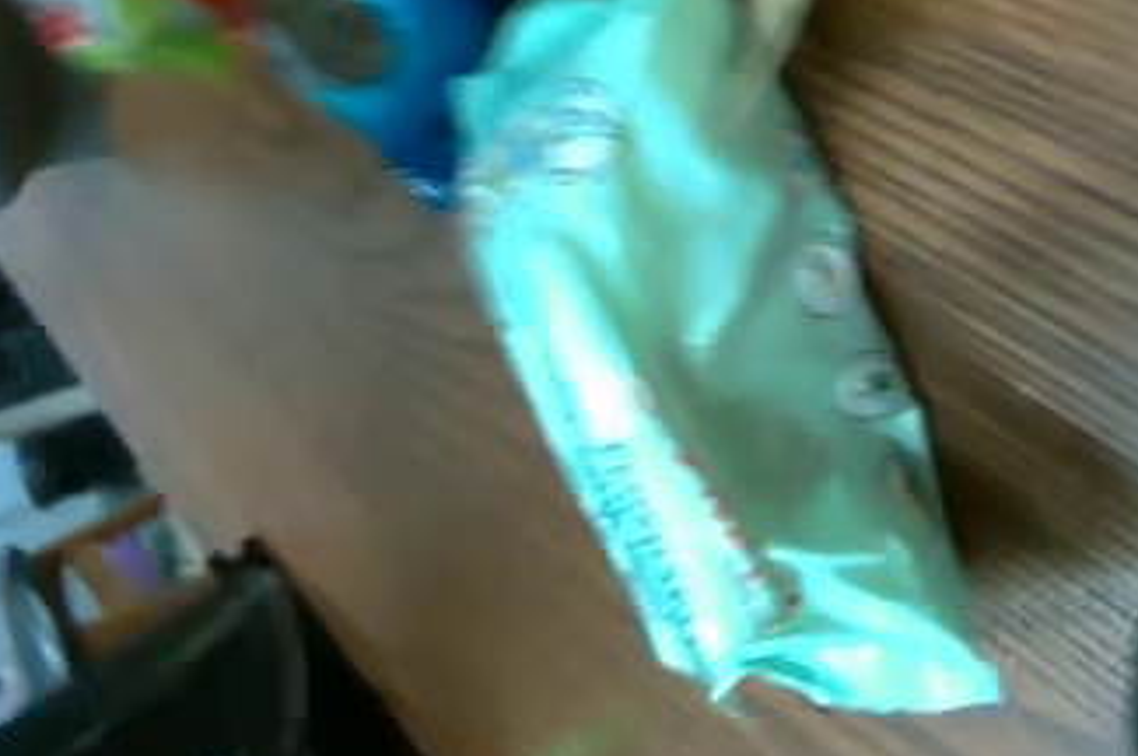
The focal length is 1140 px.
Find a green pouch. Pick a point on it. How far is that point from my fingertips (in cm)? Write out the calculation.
Where the fingertips would meet: at (704, 639), depth ≈ 9.5 cm
Green pouch: at (660, 222), depth ≈ 15.8 cm
Ahead = object depth - fingertip depth = 15.8 - 9.5 = 6.3 cm
Right of the fingertips ≈ -0.6 cm
Down from the fingertips ≈ -3.5 cm
Distance = √(ahead² + right² + down²) = √(6.3² + (-0.6)² + (-3.5)²) = 7.2 cm
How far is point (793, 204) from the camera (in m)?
0.170
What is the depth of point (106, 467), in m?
3.536
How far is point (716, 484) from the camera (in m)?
0.156
